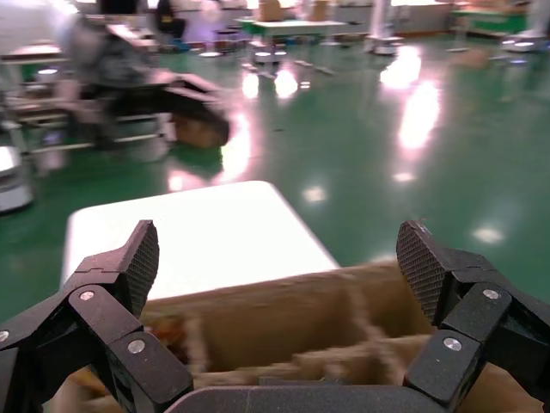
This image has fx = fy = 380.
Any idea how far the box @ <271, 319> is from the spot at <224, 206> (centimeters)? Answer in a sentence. As the crow flies, the box @ <271, 319> to the spot at <224, 206> is 64 centimetres.
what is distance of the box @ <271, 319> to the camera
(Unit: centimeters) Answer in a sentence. The distance between the lens and the box @ <271, 319> is 43 centimetres.
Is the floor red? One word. No
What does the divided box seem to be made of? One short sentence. It seems to be made of cardboard.
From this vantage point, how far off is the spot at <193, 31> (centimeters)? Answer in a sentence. The spot at <193, 31> is at a depth of 530 centimetres.
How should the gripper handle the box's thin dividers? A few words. Grip gently to avoid crushing them.
